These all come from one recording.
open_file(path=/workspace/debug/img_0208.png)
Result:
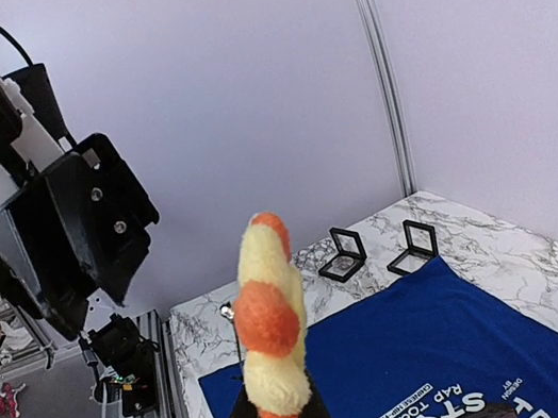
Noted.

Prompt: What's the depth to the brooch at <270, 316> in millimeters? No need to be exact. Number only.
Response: 64

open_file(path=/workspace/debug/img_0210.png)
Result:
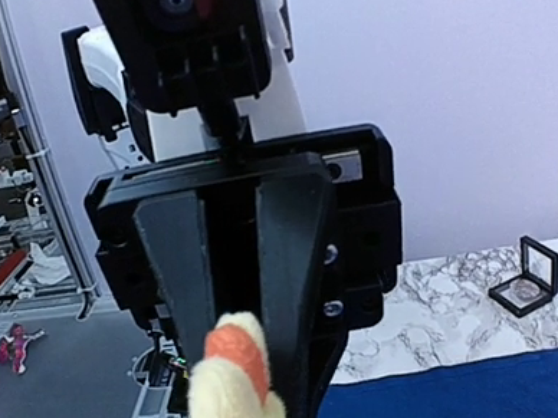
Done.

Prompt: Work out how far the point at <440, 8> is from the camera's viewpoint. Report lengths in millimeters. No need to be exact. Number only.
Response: 655

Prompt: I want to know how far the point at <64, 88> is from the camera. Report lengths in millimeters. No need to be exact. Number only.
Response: 717

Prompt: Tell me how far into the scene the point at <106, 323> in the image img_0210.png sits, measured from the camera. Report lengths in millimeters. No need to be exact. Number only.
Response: 781

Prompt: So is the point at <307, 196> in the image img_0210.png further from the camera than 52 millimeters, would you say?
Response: yes

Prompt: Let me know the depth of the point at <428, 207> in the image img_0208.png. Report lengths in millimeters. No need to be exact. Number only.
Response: 834

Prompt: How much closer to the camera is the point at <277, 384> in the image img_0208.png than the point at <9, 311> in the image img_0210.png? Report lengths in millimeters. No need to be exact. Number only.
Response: 814

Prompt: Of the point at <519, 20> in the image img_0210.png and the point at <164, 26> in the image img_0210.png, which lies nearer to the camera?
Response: point at <164, 26> in the image img_0210.png

